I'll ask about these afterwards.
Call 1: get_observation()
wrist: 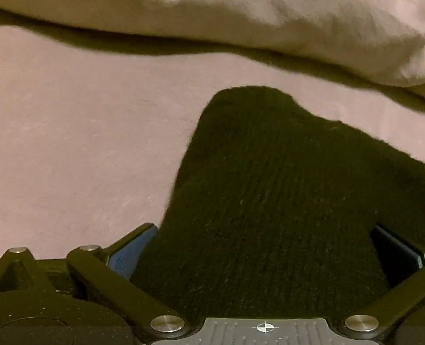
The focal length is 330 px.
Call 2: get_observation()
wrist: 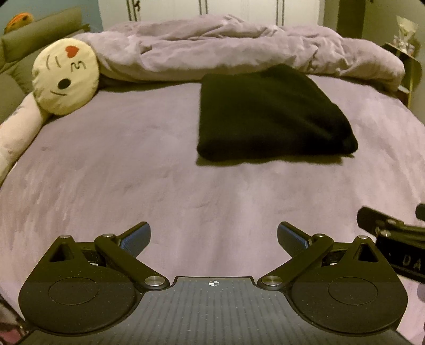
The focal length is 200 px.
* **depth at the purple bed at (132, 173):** 33 cm
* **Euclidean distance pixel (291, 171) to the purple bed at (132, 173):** 27 cm
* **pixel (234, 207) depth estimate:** 27 cm
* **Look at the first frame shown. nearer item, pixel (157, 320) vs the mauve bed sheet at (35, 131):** pixel (157, 320)
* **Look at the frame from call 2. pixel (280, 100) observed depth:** 33 cm
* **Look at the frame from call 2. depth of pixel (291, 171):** 30 cm
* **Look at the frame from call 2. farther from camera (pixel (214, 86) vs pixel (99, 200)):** pixel (214, 86)
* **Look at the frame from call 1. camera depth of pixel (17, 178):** 15 cm
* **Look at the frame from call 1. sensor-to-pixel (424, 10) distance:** 23 cm
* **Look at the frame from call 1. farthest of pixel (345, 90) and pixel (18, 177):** pixel (345, 90)
